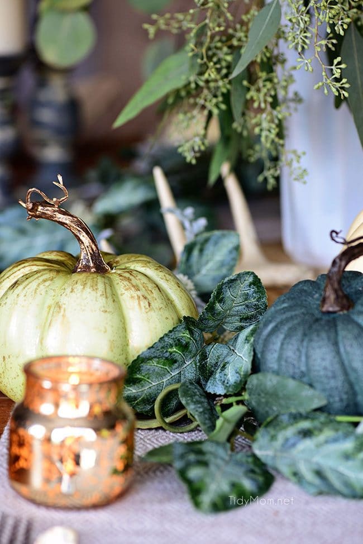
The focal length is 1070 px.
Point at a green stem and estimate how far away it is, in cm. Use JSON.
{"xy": [156, 422], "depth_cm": 70.5}
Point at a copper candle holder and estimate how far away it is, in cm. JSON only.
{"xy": [71, 434], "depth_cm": 58.3}
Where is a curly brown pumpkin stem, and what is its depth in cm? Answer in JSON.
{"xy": [71, 224], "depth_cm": 73.2}
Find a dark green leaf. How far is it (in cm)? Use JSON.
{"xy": [164, 367], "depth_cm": 70.0}
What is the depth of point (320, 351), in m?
0.65
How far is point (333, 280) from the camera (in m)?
0.65
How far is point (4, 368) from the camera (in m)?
0.72
